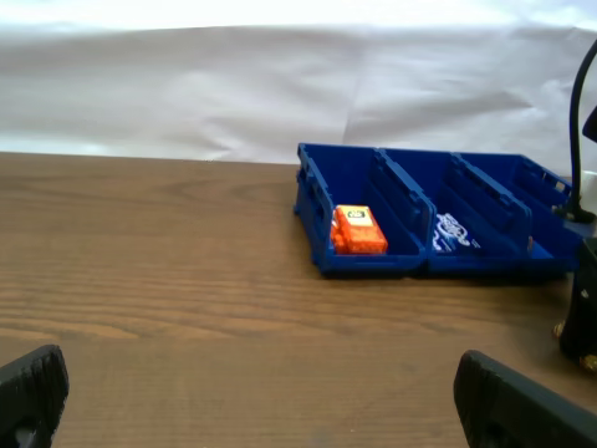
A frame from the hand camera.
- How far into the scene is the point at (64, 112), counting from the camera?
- 53.4 cm
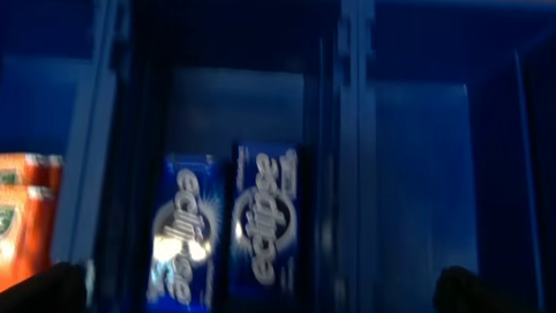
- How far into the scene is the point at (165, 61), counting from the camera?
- 20.6 cm
